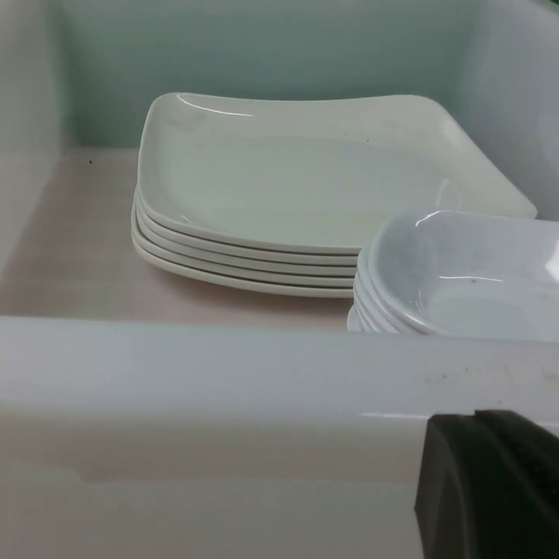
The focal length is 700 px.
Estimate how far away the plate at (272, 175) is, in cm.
44.8
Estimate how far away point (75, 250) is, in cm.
45.4
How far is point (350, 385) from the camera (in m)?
0.136
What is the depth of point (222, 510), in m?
0.147
